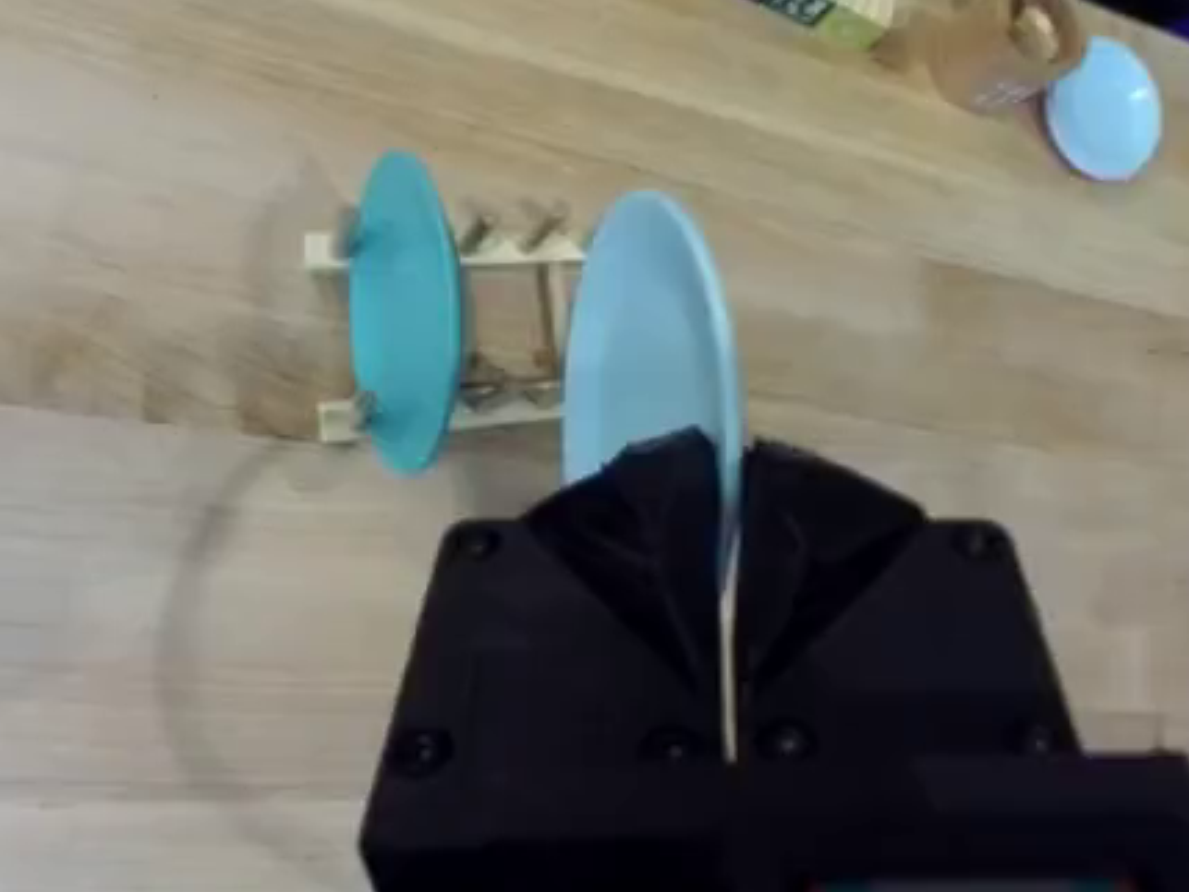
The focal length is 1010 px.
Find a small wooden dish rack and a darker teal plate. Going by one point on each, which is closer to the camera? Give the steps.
Small wooden dish rack: pixel (511, 322), depth ≈ 44.0 cm
Darker teal plate: pixel (403, 311), depth ≈ 35.6 cm
Compare the depths: 35.6 < 44.0
Answer: darker teal plate
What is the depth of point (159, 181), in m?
0.392
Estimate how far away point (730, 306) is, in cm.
48.5
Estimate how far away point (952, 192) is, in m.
0.544
